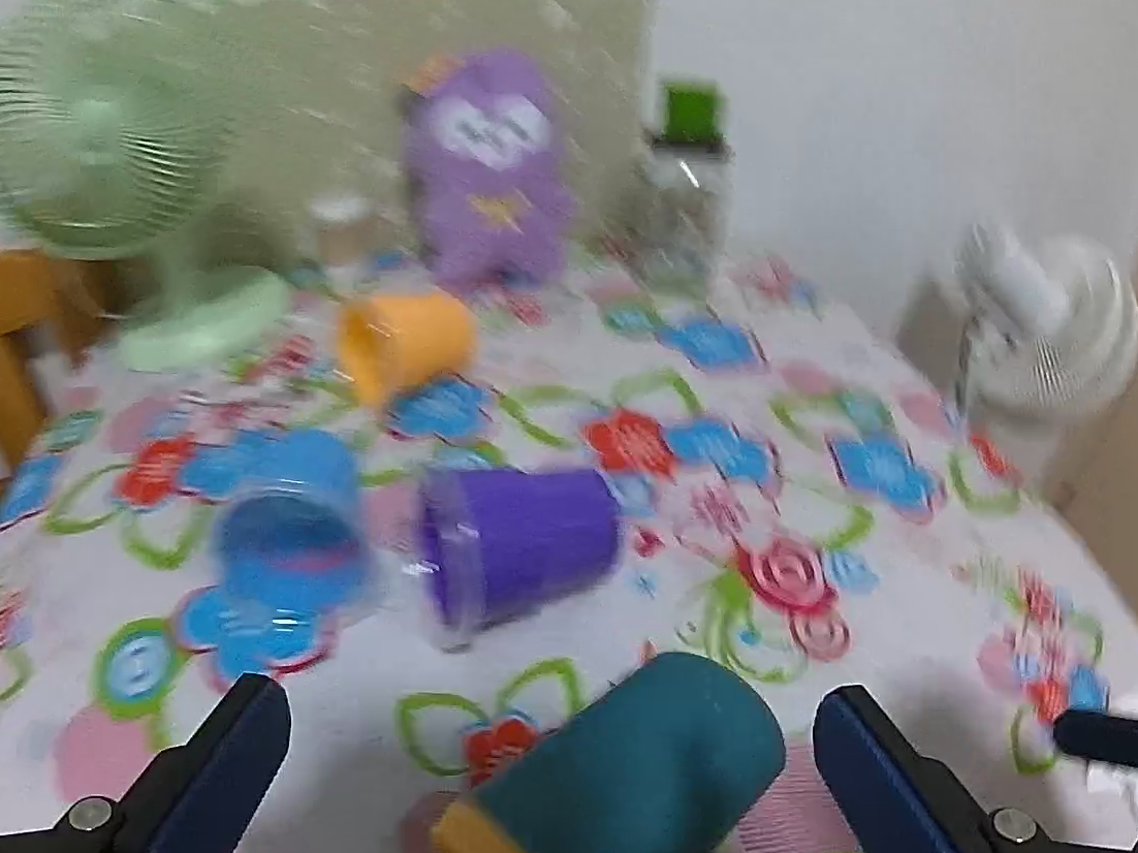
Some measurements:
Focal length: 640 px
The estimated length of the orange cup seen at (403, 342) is 95 millimeters.
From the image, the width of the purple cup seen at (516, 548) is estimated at 62 millimeters.
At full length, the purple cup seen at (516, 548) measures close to 95 millimeters.
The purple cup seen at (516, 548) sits 240 millimeters from the camera.
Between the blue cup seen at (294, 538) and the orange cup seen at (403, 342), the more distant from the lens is the orange cup.
